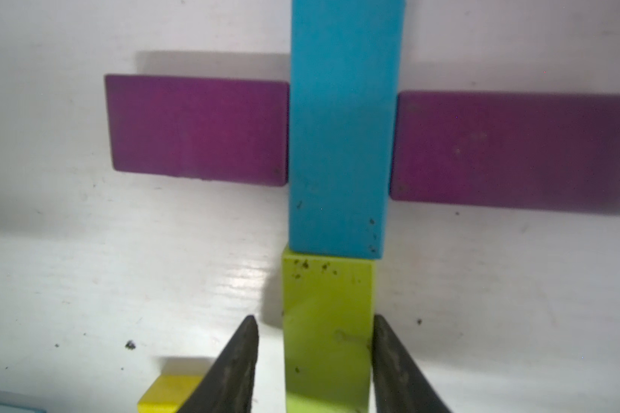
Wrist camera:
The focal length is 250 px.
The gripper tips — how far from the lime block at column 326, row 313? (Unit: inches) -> 1.0
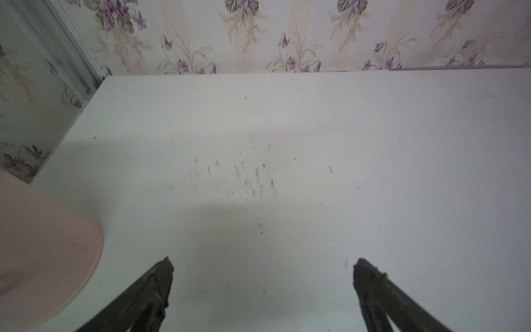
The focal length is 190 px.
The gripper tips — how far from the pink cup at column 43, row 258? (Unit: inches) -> 6.1
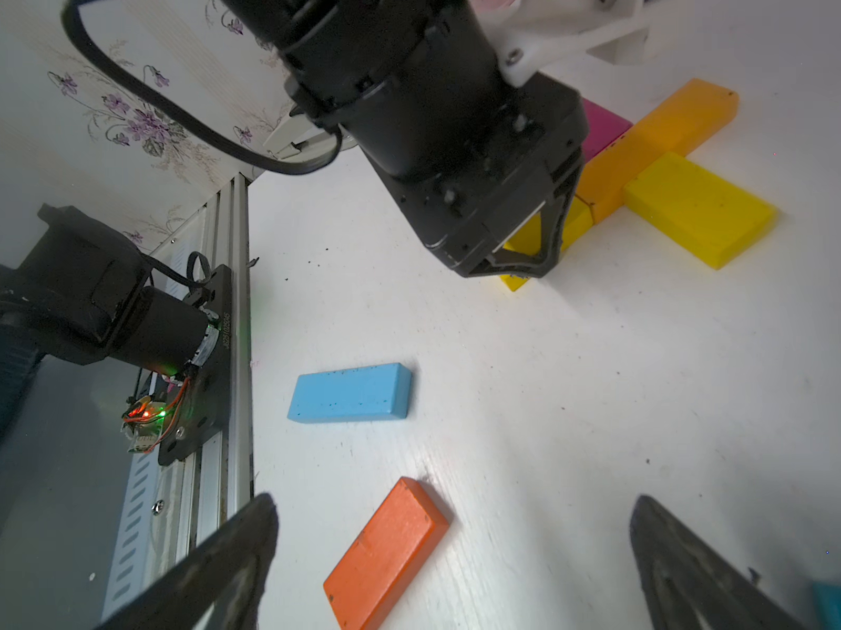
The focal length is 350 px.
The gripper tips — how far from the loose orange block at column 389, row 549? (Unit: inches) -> 3.5
